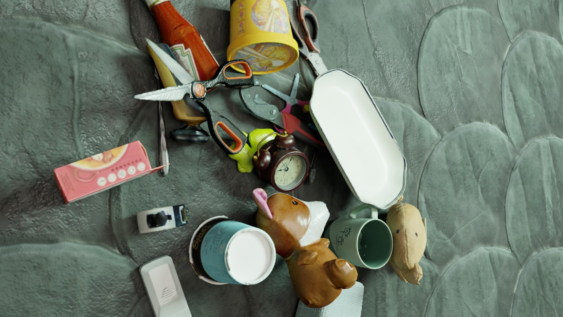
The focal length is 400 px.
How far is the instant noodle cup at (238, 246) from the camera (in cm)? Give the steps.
Opposite edges: (189, 250), (275, 250)
Actual size parallel to the image plane ~ 13.0 cm
Size in pixels = 275 - 189 = 86 px
Distance = focal length * actual size / size in pixels = 400 * 13.0 / 86 = 60.5 cm
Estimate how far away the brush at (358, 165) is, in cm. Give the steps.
Opposite edges: (335, 115), (386, 208)
Actual size parallel to the image plane ~ 20.8 cm
Size in pixels = sqrt((386 - 335)**2 + (208 - 115)**2) = 106 px
Distance = focal length * actual size / size in pixels = 400 * 20.8 / 106 = 78.5 cm
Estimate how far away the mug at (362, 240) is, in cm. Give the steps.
Opposite edges: (350, 211), (383, 266)
Actual size parallel to the image plane ~ 11.6 cm
Size in pixels = sqrt((383 - 350)**2 + (266 - 211)**2) = 64 px
Distance = focal length * actual size / size in pixels = 400 * 11.6 / 64 = 72.5 cm
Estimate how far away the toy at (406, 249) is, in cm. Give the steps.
Opposite edges: (404, 203), (412, 284)
Actual size parallel to the image plane ~ 15.0 cm
Size in pixels = sqrt((412 - 404)**2 + (284 - 203)**2) = 81 px
Distance = focal length * actual size / size in pixels = 400 * 15.0 / 81 = 74.1 cm
